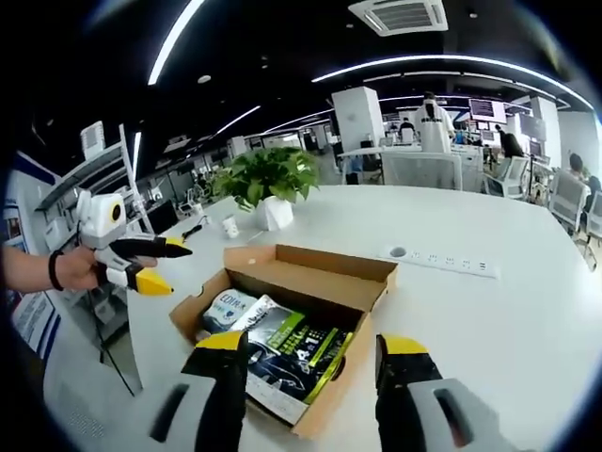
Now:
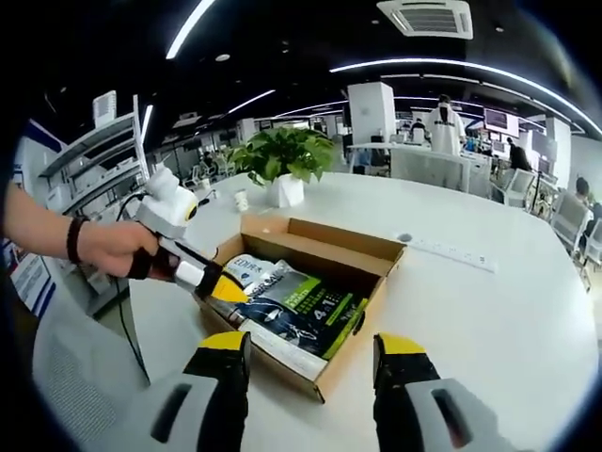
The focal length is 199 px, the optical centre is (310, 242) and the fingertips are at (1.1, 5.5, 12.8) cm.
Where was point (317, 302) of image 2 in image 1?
[300, 341]
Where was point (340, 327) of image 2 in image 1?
[323, 367]
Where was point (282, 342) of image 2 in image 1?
[265, 385]
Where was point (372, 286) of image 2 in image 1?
[357, 320]
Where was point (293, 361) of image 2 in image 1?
[275, 404]
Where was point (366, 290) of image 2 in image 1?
[351, 324]
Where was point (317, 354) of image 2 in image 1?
[299, 398]
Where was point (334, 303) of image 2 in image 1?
[317, 340]
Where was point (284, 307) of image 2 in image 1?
[267, 348]
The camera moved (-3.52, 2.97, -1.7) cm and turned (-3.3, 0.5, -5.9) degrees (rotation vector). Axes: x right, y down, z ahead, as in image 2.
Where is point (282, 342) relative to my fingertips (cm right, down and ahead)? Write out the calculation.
Match in image 1: (265, 385)
Lens distortion: too large to triangulate
Depth ≈ 19.4 cm
Right of the camera ≈ -3.0 cm
Down from the camera ≈ 10.8 cm
From the fingertips = (right, down, depth) - fingertips = (-3.0, 10.8, 19.4) - (1.1, 5.5, 12.8) = (-4.1, 5.3, 6.6) cm
If I closed now, would that point be between the fingertips? no
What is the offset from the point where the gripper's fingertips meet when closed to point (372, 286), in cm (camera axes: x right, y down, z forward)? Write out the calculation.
Match in image 1: (357, 320)
Lens distortion: too large to triangulate
Depth ≈ 24.3 cm
Right of the camera ≈ 8.1 cm
Down from the camera ≈ 5.7 cm
From the fingertips = (right, down, depth) - fingertips = (8.1, 5.7, 24.3) - (1.1, 5.5, 12.8) = (7.0, 0.2, 11.5) cm
If I closed now, would that point be between the fingertips? no
